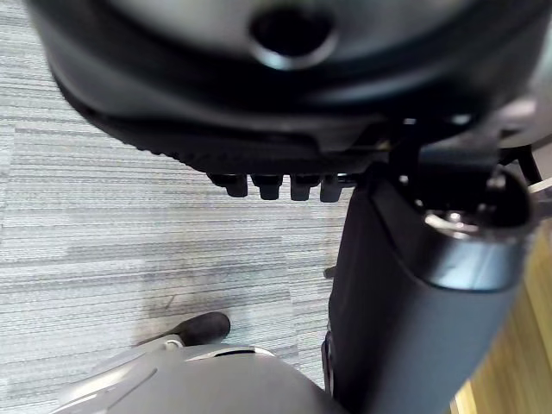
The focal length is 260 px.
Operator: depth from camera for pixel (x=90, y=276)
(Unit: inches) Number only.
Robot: 18.7
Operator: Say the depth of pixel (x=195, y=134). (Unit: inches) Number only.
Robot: 2.6
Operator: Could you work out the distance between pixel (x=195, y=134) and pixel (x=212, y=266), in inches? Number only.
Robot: 20.2
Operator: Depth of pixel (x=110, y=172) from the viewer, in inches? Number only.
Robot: 20.7
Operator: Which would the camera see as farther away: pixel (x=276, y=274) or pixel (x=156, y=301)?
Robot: pixel (x=276, y=274)
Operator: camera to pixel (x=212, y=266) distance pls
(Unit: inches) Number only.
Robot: 21.4
